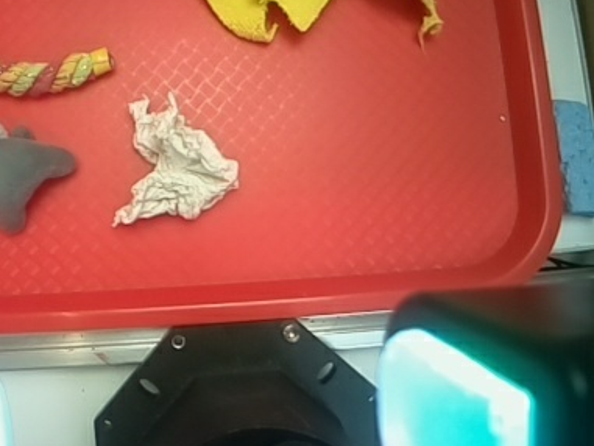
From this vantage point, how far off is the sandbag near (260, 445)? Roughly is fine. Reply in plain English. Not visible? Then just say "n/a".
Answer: n/a
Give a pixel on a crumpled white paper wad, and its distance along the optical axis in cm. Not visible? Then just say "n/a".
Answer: (173, 166), 26 cm
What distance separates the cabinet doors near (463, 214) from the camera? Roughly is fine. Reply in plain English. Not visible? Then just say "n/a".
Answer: n/a
